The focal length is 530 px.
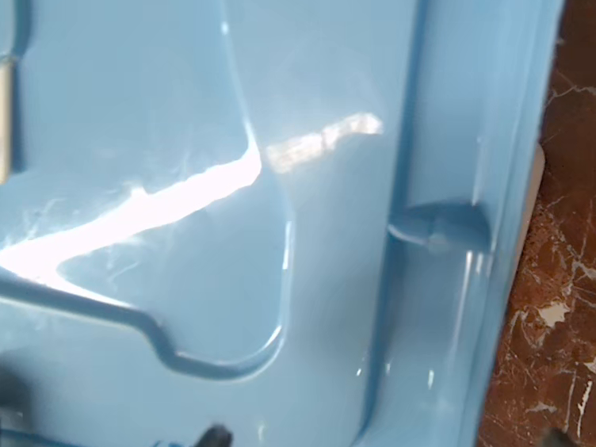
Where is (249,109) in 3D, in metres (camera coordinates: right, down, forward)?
(-0.009, -0.022, 0.108)

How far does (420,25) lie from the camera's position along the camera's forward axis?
86 mm

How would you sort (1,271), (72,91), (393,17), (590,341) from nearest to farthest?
(393,17) < (72,91) < (1,271) < (590,341)

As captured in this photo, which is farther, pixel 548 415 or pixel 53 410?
pixel 548 415

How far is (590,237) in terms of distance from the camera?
0.342m

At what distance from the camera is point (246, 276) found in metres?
0.127

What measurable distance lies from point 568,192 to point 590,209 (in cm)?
2.0

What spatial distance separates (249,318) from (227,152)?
0.039 meters

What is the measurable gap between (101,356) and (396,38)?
102 millimetres

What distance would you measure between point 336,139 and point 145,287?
0.058 m

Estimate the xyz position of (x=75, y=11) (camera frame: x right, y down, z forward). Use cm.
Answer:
(-4.4, -4.1, 11.2)

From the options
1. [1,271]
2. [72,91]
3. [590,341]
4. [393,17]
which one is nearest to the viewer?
[393,17]

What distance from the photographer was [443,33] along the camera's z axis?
0.086m

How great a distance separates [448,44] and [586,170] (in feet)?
1.044

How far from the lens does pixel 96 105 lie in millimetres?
119

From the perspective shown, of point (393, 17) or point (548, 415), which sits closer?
point (393, 17)

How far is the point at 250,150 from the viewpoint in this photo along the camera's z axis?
11.2cm

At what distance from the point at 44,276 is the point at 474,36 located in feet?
0.361

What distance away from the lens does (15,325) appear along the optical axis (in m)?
0.146

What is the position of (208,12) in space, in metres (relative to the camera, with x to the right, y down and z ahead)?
(-0.017, -0.038, 0.101)

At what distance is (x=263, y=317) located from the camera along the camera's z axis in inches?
5.18

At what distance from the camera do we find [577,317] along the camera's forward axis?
0.341 metres
